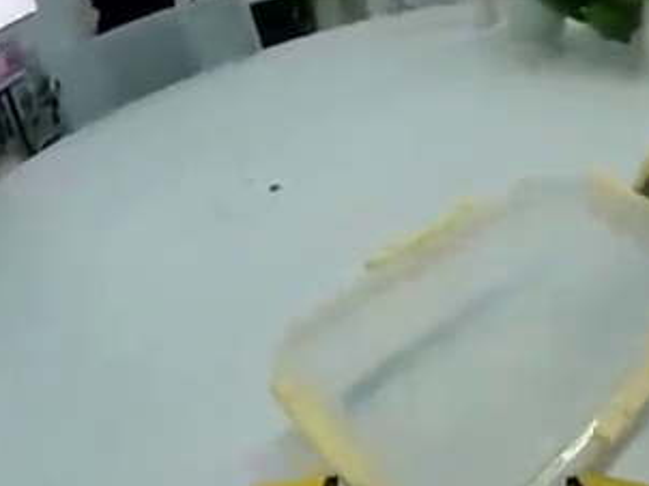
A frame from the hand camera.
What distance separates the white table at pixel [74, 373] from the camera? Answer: Approx. 27.9 centimetres.
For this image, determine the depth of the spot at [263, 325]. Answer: Approx. 27.1 centimetres.
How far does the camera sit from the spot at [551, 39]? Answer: Approx. 65.0 centimetres.
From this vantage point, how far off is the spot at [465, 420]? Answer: Approx. 18.4 centimetres.
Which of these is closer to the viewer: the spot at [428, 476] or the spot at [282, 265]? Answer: The spot at [428, 476].
